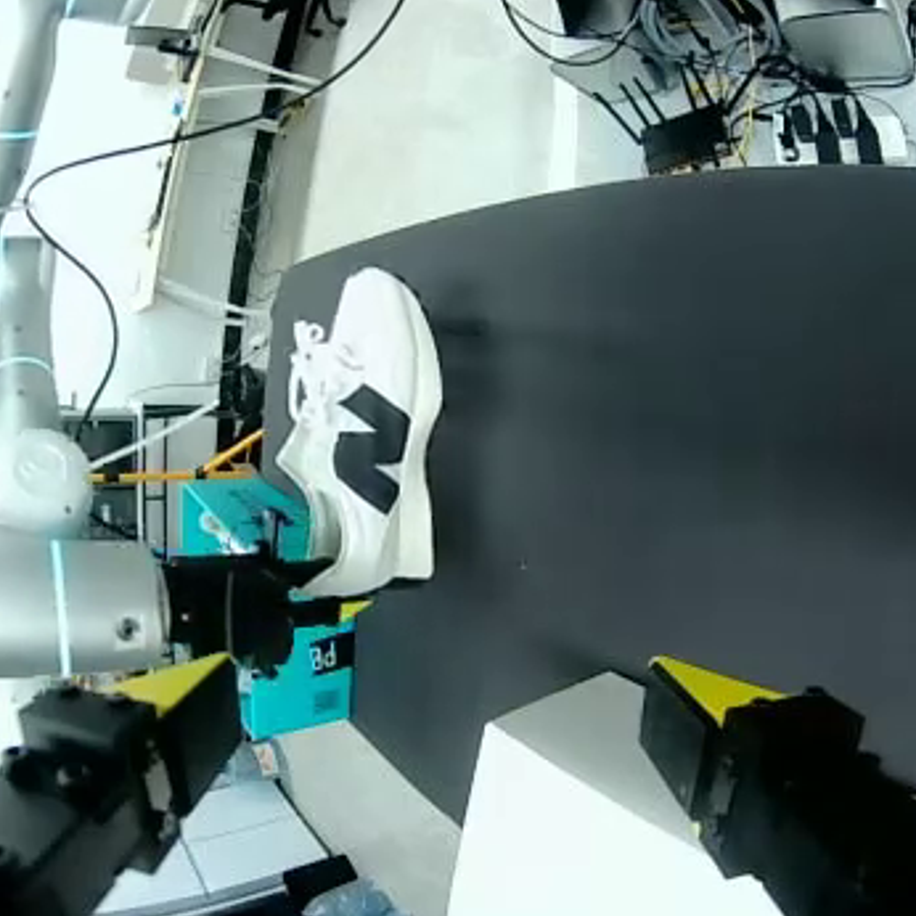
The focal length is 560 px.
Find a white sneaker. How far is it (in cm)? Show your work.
Position in the image: (364, 419)
Opposite edges: (350, 593), (366, 265)
Span in pixels = sqrt((366 - 350)^2 + (593 - 265)^2) = 328 px
Real span ≈ 28.4 cm
Distance from the camera = focal length * real span / span in pixels = 560 * 28.4 / 328 = 48.5 cm
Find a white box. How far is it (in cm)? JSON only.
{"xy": [634, 909], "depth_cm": 23.5}
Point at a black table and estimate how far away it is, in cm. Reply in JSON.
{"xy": [845, 430], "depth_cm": 28.2}
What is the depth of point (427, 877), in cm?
193.1
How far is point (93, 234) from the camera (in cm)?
264.7
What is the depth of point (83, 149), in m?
2.513
